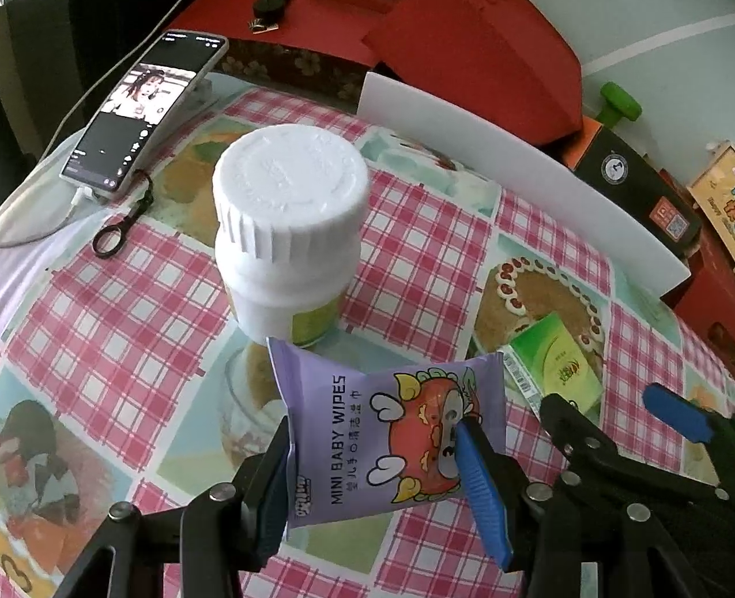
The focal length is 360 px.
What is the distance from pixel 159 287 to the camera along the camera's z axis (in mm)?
176

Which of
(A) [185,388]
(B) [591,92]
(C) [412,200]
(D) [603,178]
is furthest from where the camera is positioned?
(B) [591,92]

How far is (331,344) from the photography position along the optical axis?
18.4 cm

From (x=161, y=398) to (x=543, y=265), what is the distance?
0.262 meters

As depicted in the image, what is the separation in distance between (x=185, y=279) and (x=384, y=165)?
161 mm

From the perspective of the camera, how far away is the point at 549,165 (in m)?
0.278

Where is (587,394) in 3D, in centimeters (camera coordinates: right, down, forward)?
(12.8, 5.3, 17.1)

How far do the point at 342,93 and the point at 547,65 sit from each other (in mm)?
265

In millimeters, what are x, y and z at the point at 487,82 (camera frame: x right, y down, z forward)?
(102, -192, 256)

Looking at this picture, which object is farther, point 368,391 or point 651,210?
point 651,210

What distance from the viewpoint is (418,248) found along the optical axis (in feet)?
0.735

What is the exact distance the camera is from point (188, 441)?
0.142 metres

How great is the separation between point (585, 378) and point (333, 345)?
0.485 feet

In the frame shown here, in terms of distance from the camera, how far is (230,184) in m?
0.094

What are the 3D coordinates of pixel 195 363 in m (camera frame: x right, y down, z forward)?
(-0.087, 0.031, 0.161)

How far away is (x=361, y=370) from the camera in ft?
0.591

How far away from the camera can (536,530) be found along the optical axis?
0.059 m

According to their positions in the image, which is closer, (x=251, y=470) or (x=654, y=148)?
(x=251, y=470)

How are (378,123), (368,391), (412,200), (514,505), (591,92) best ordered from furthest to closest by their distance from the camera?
1. (591,92)
2. (378,123)
3. (412,200)
4. (368,391)
5. (514,505)

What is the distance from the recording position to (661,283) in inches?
11.63

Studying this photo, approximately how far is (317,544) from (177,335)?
0.410 feet

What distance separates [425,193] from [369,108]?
134mm

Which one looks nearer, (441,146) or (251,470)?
(251,470)
